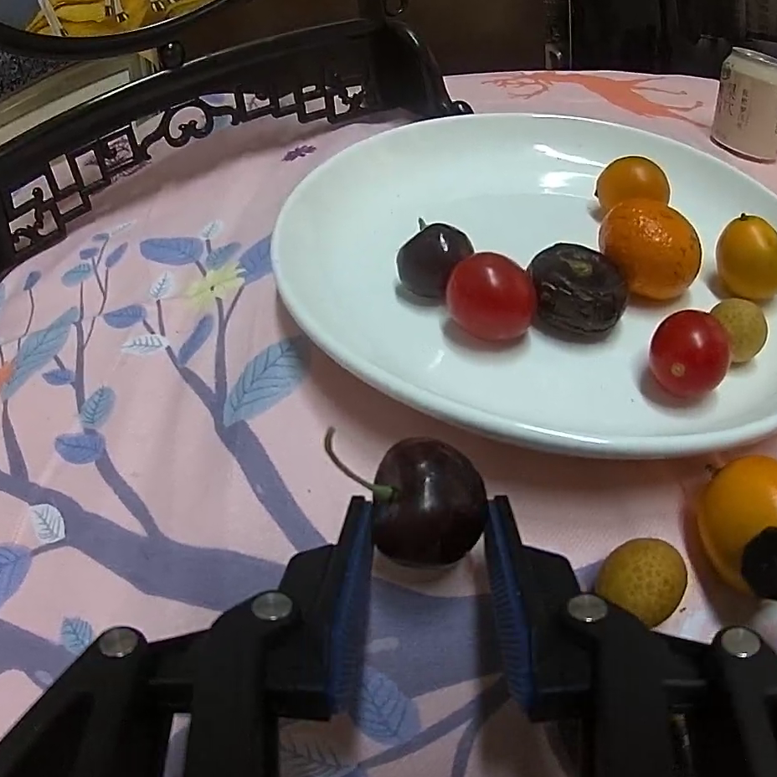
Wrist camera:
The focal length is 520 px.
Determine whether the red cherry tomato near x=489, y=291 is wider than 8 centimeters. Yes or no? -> No
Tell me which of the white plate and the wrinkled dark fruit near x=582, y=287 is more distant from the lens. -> The white plate
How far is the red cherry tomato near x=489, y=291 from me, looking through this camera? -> Around 17.1 centimeters
